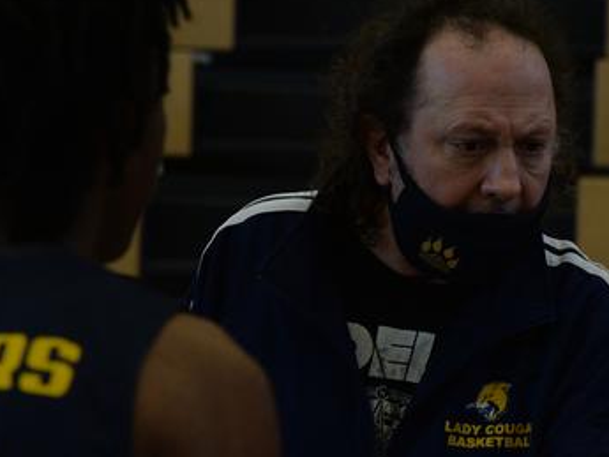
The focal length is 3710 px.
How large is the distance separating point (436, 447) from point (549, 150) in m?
0.49

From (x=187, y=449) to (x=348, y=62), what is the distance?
251cm

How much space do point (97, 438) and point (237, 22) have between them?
11988 millimetres

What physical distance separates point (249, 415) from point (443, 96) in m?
1.97

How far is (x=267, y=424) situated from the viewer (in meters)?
2.57

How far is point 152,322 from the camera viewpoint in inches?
101

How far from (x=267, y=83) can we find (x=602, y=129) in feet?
5.50

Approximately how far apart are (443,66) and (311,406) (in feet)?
1.74

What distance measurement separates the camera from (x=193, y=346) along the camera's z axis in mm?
2553

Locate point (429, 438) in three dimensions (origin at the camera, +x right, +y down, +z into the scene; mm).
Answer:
(141, 237, 4172)

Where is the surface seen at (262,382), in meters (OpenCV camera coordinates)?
(-0.03, 0.11, 2.58)

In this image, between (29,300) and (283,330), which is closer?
(29,300)

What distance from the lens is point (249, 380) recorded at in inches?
101

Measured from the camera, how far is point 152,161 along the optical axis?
277cm

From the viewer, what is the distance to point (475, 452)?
417 cm

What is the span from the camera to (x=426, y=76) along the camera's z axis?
14.9 feet

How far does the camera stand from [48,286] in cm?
261

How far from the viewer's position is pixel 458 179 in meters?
4.41

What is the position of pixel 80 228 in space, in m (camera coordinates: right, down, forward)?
(-0.16, 0.00, 2.70)
